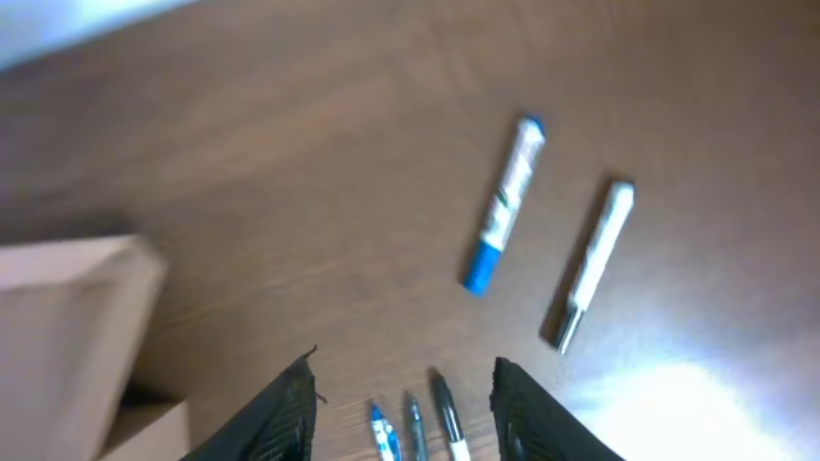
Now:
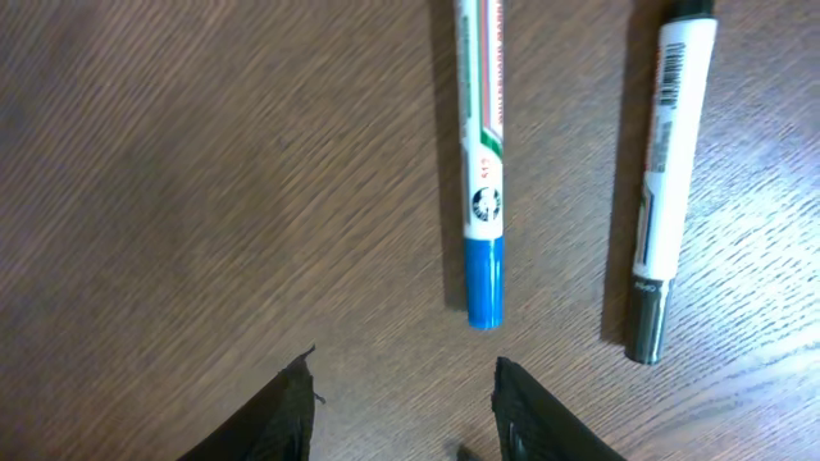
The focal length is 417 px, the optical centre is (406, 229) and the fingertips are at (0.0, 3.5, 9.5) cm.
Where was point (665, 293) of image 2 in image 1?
[578, 317]
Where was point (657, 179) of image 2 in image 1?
[591, 255]
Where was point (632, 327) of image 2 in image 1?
[557, 330]
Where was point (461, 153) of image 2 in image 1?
[494, 200]
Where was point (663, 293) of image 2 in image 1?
[577, 316]
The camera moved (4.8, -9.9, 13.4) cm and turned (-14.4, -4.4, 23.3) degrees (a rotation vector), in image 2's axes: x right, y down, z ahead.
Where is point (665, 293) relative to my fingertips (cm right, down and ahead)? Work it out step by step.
In image 1: (578, 317)
Lens distortion: small
Corrected for the turn = (578, 317) rotated by (14.4, 4.4, -23.3) degrees = (617, 131)
Shift in y = 131 − 293 = -162 px
Pixels from centre = 131 − 229 = -98 px
Depth = (focal length × move down − pixels from centre × move ahead) / shift = (417 × (-9.9) − (-98) × 13.4) / (-162) = (-4128.3 − (-1313.2)) / (-162) = -2815.1 / (-162) = 17.4 cm
Right of the camera = (x − centre x) × depth / focal length = (665 − 406) × 17.4 / 417 = 10.8 cm
Down from the camera = (y − centre y) × depth / focal length = (293 − 229) × 17.4 / 417 = 2.7 cm
From the fingertips = (right, down, depth) − fingertips = (10.8, 2.7, 17.4) − (0.0, 3.5, 9.5) = (10.8, -0.8, 7.9) cm
Between the fingers? no
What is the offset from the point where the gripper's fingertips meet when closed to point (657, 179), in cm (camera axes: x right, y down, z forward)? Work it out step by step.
In image 1: (591, 255)
Lens distortion: small
Corrected for the turn = (591, 255) rotated by (14.4, 4.4, -23.3) degrees = (611, 62)
Shift in y = 62 − 179 = -117 px
Pixels from centre = 62 − 229 = -167 px
Depth = (focal length × move down − pixels from centre × move ahead) / shift = (417 × (-9.9) − (-167) × 13.4) / (-117) = (-4128.3 − (-2237.8)) / (-117) = -1890.5 / (-117) = 16.2 cm
Right of the camera ≈ 9.9 cm
Down from the camera ≈ -1.9 cm
From the fingertips = (right, down, depth) − fingertips = (9.9, -1.9, 16.2) − (0.0, 3.5, 9.5) = (9.9, -5.4, 6.7) cm
Between the fingers? no
